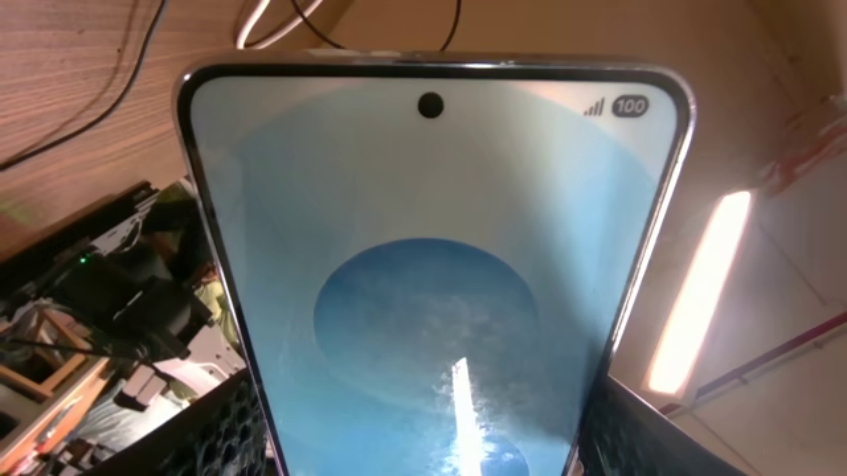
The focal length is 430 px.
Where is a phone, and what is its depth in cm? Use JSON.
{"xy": [433, 189], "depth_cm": 6.3}
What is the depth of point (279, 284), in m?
0.072
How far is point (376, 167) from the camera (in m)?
0.062
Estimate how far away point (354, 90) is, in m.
0.057
